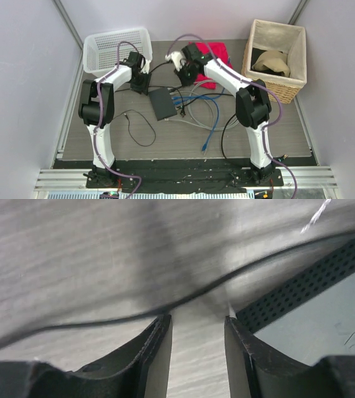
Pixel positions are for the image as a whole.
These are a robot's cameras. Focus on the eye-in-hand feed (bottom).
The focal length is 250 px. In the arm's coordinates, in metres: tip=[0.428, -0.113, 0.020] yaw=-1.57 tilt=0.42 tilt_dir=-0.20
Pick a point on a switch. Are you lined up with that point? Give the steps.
Switch: at (354, 314)
Where the gripper would land: (196, 316)
Error right in the image ~ 0.085 m
Error up in the image ~ 0.011 m
Image right, in the arm's axes = (cos(yaw), sin(yaw)) = (cos(-1.57), sin(-1.57)) = (0.001, -1.000)
Image up, in the arm's axes = (-sin(yaw), cos(yaw)) = (1.000, 0.001)
Move = error right * image right + error up * image up = 0.085 * (0.001, -1.000) + 0.011 * (1.000, 0.001) = (0.011, -0.085) m
Target = tip + move = (0.428, -0.113) + (0.011, -0.085) = (0.439, -0.198) m
Distance to move = sqrt(0.011**2 + (-0.085)**2) = 0.086 m
Lined up (within 0.02 m)? 0.086 >= 0.02, so no
